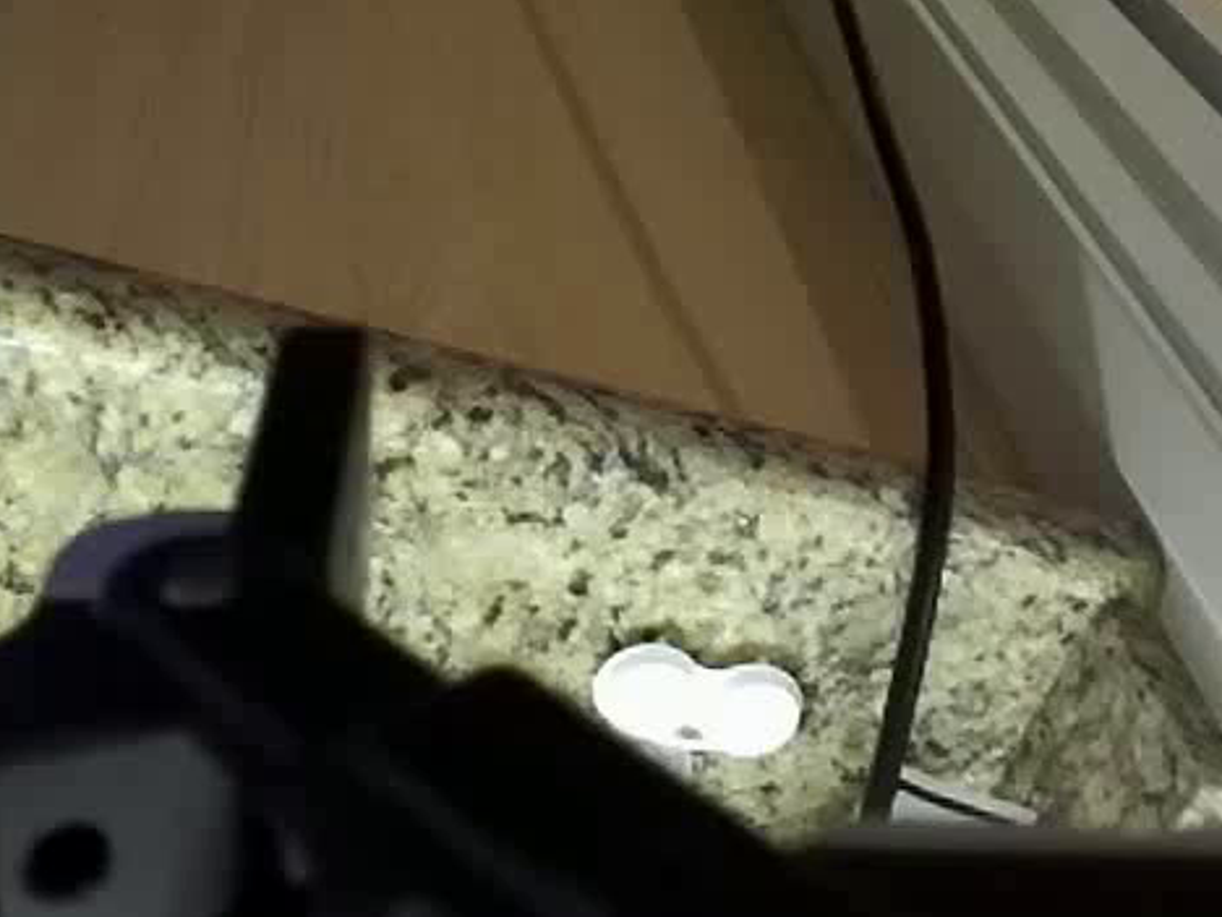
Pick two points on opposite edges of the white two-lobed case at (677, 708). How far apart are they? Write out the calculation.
Actual size ≈ 6.6 cm
Edges: (588, 690), (798, 733)
Apparent size = sqrt((798 - 588)^2 + (733 - 690)^2) = 214 px
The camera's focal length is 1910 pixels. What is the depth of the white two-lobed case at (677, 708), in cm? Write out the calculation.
Distance = focal length * actual size / apparent size = 1910 * 6.6 / 214 = 58.9 cm
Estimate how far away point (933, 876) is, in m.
0.092
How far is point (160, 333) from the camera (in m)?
0.514
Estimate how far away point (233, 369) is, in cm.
51.8
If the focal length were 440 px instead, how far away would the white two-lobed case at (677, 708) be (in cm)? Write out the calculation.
Distance = focal length * actual size / apparent size = 440 * 6.6 / 214 = 13.6 cm
